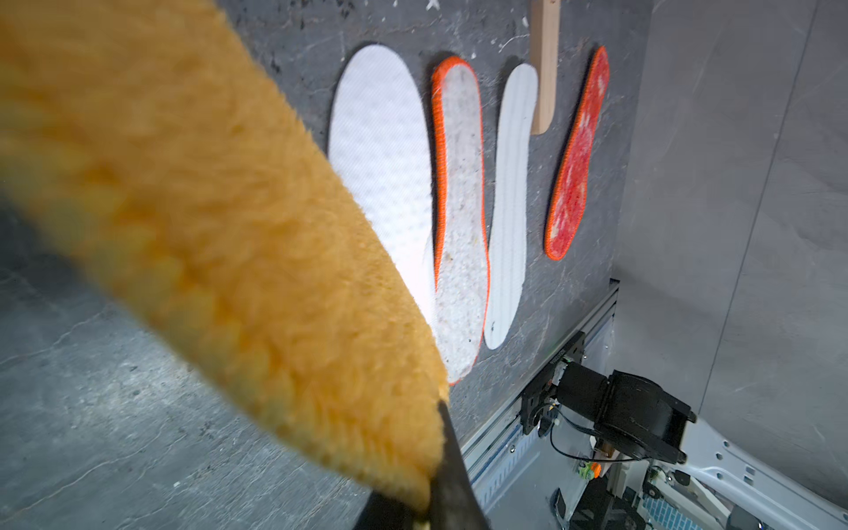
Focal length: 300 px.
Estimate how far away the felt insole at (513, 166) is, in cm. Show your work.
Actual span ≈ 24.9 cm
Opposite edges: (501, 344), (520, 65)
Apparent span = √((520 − 501)² + (344 − 65)²) = 280 px
Depth = focal length × actual span ÷ apparent span = 300 × 24.9 ÷ 280 = 26.7 cm
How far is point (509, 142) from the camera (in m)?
0.261
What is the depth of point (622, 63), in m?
0.421
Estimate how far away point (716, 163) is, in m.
0.507
